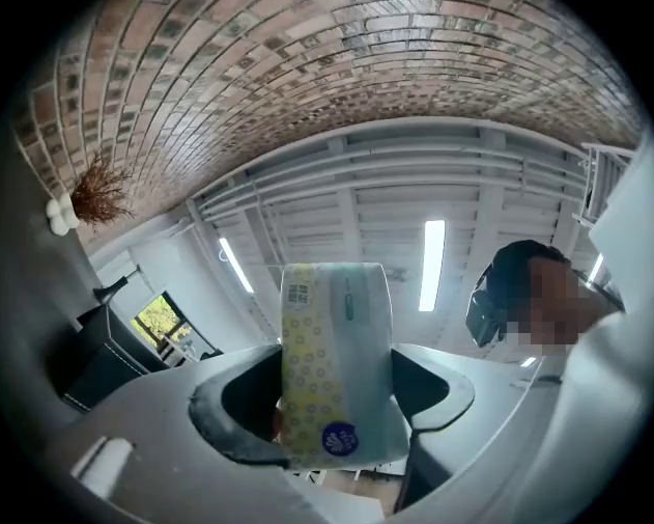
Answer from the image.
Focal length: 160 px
[INFO] the surface at (259,141) z-depth: 0.89m
[INFO] the surface at (207,189) distance from viewpoint: 1.96m
[INFO] depth reading for the surface at (271,258): 2.64m
[INFO] spatial distance the surface at (259,141) to the surface at (204,181): 1.14m
[INFO] the surface at (204,181) depth: 1.46m
[INFO] Distance (the surface at (271,258), the surface at (220,339)): 2.58m
